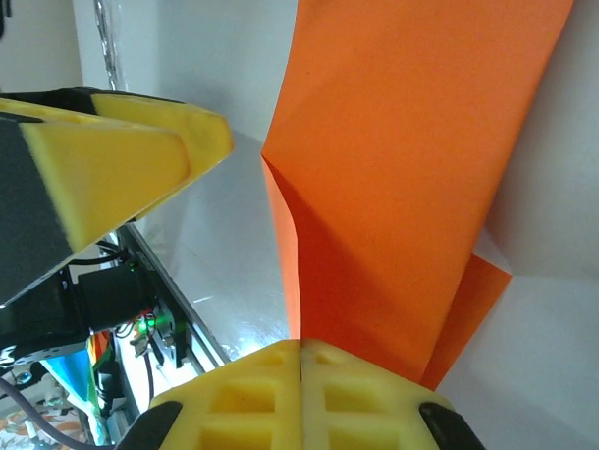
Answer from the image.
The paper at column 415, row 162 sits 11.1 centimeters from the camera.
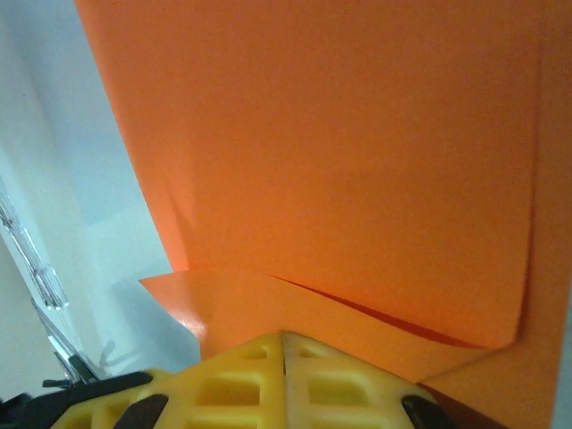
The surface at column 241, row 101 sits 7.2 centimeters from the camera.
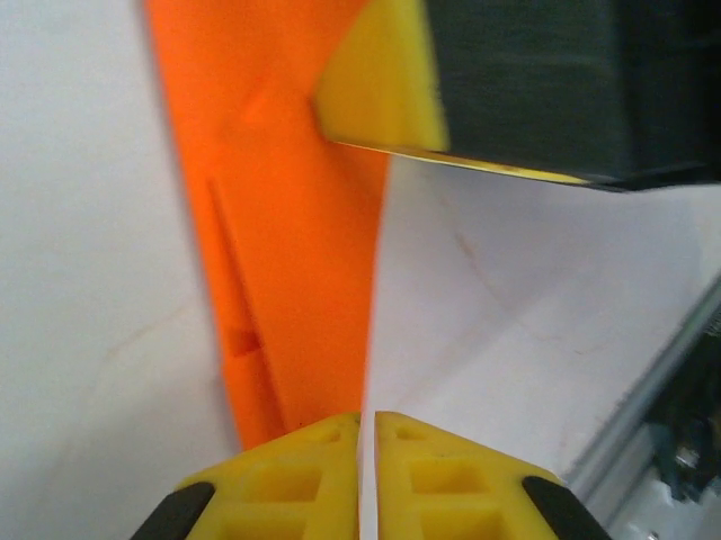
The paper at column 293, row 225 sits 11.1 centimeters from the camera.
